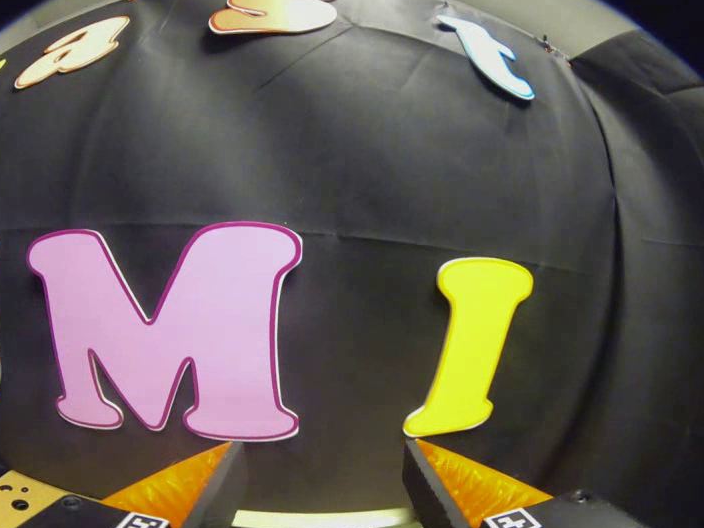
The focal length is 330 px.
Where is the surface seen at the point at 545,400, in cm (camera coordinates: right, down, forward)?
(35.7, 25.5, 45.0)

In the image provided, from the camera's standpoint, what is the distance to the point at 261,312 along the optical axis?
1.066 feet

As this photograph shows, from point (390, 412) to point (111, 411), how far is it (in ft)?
1.20

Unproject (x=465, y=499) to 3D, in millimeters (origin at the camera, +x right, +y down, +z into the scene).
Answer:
(42, 87, 76)

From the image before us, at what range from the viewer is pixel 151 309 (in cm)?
29.4

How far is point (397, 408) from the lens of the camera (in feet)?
1.22

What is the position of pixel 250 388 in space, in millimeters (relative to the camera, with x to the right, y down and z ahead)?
(-113, 157, 323)

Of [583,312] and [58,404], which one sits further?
[583,312]

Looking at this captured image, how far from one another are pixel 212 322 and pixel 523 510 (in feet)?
1.07

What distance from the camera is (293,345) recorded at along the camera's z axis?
0.34m

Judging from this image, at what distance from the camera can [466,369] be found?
0.39m

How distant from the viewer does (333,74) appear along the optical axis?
0.34 metres

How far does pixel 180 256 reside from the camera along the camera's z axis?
302 millimetres

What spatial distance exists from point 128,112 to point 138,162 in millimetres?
90

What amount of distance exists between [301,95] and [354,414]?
0.45 m

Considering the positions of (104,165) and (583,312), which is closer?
(104,165)

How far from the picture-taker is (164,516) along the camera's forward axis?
0.05m

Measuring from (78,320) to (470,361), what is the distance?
0.50 metres

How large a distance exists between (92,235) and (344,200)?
0.29 meters

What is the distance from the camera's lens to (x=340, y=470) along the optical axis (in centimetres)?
35.8

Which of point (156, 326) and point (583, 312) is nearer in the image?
point (156, 326)
